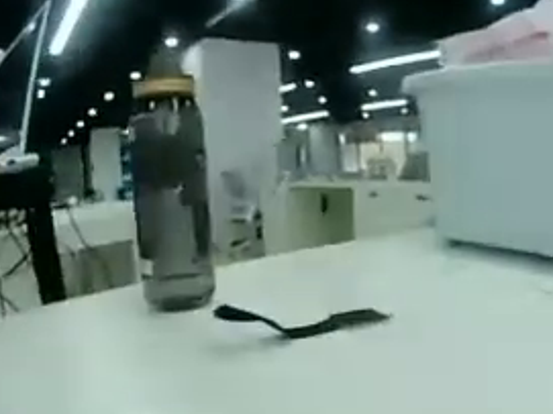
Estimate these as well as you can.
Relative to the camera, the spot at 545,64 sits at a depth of 46.5 centimetres.
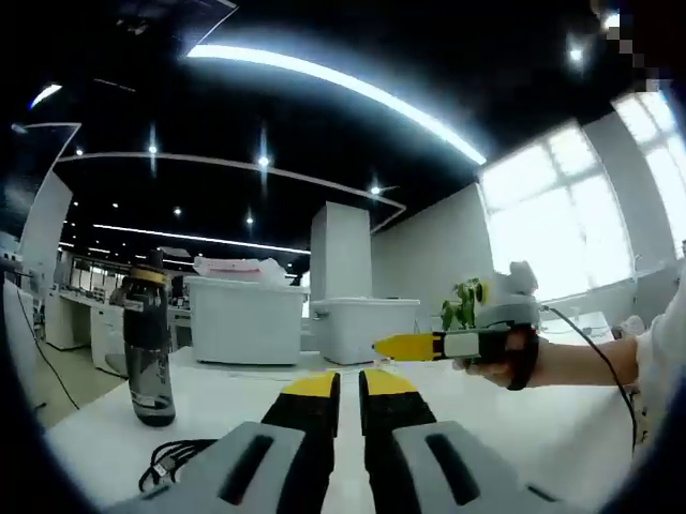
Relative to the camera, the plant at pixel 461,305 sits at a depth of 96.7 centimetres.
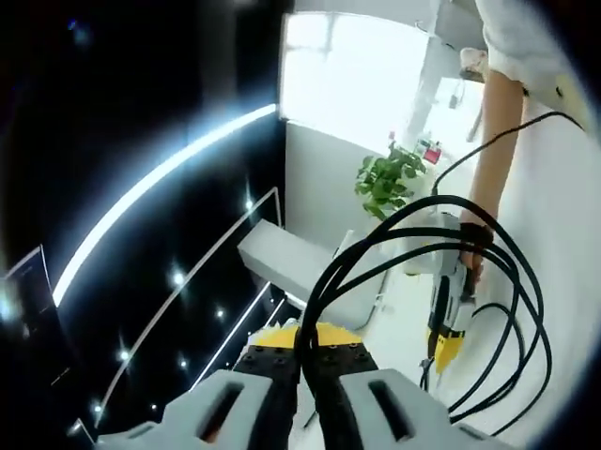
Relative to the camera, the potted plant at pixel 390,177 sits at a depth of 87.5 centimetres.
